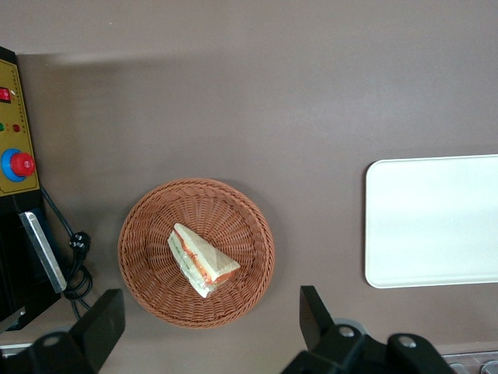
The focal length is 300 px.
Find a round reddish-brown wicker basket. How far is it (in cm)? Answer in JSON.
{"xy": [148, 227], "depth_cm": 59.4}
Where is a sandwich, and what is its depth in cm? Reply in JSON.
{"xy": [201, 261], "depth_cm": 51.4}
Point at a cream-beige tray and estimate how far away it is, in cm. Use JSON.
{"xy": [432, 221], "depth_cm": 60.8}
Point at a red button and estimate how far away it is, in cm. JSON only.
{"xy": [15, 155], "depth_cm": 53.4}
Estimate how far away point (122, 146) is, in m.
0.590
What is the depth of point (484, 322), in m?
0.640
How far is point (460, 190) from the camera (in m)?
0.600
